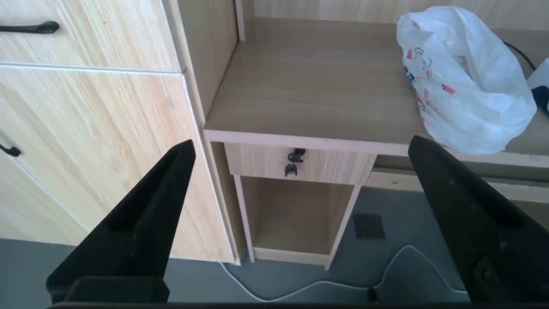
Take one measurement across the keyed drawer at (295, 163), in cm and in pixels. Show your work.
Actual size ≈ 28.9 cm
Edges: (227, 158), (368, 169)
Apparent size = √((368 − 227)² + (169 − 158)²) = 141 px
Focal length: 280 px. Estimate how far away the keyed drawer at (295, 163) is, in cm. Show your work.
Distance from the camera = focal length × actual size / apparent size = 280 × 28.9 / 141 = 57.4 cm
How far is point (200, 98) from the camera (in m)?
0.475
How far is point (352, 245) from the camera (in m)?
1.116
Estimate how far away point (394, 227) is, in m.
1.160
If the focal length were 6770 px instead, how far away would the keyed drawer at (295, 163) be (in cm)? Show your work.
Distance from the camera = focal length × actual size / apparent size = 6770 × 28.9 / 141 = 1387.6 cm
